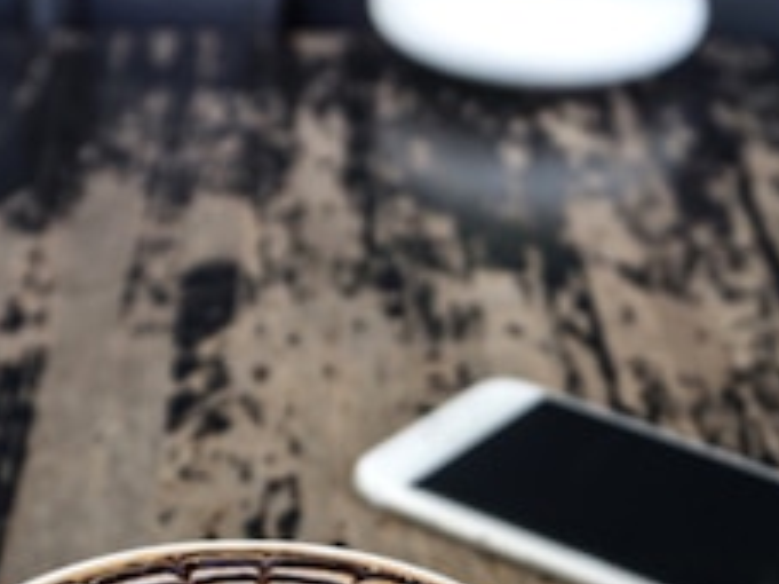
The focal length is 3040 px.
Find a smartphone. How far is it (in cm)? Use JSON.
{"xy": [684, 530], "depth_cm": 65.0}
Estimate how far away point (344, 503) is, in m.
0.666
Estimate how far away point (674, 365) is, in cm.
74.3
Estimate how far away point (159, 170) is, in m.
0.862
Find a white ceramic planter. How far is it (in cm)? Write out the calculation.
Position in the image: (537, 12)
Endpoints: (368, 1), (708, 18)
Size in the image = sqrt((708 - 368)^2 + (18 - 1)^2) = 340 px
Real size: about 10.4 cm
Distance = focal length * real size / size in the image = 3040 * 10.4 / 340 = 93.0 cm
